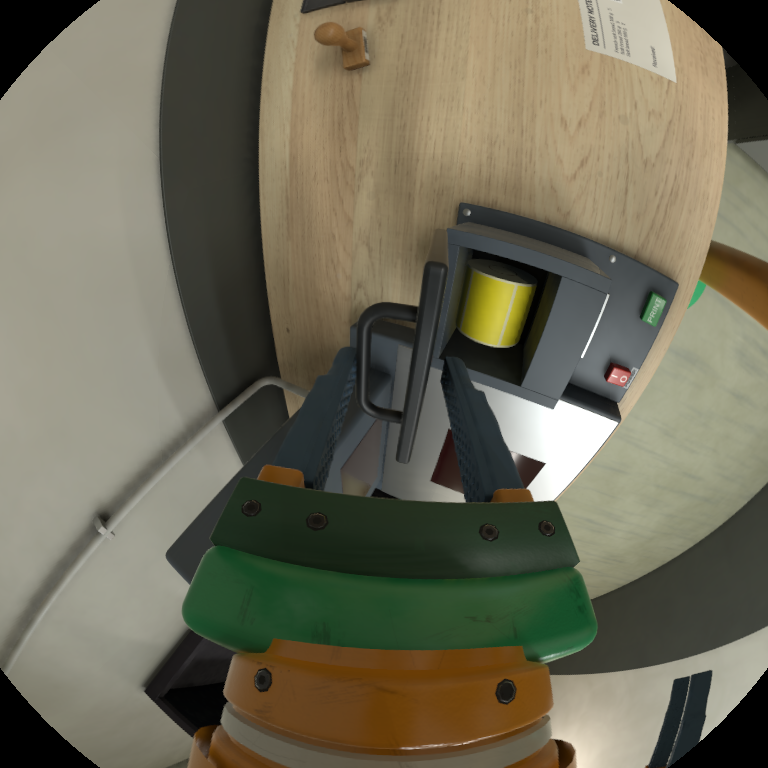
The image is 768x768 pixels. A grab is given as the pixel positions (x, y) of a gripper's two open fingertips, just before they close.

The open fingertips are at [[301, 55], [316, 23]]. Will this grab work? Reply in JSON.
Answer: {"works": false, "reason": "misses"}

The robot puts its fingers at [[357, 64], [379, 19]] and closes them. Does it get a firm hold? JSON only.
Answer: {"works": false, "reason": "misses"}

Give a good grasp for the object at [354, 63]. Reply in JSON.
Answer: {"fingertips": [[335, 61], [340, 19]]}

